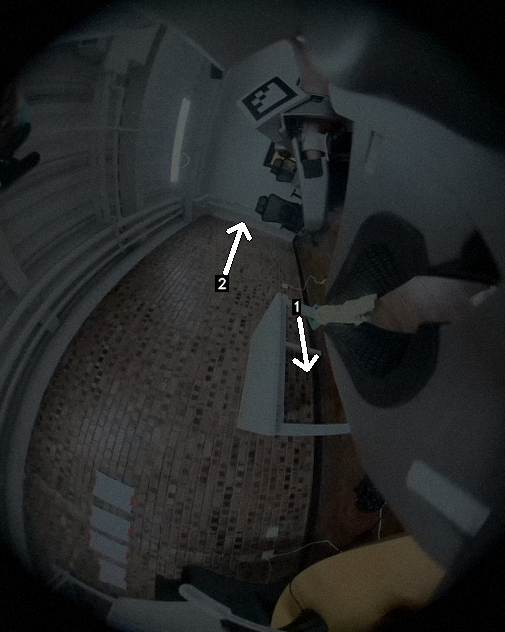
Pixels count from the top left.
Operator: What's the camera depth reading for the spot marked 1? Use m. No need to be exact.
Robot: 1.4 meters
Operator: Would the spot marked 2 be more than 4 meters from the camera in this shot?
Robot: no
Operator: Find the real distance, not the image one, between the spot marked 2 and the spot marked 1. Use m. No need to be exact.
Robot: 3.4 meters
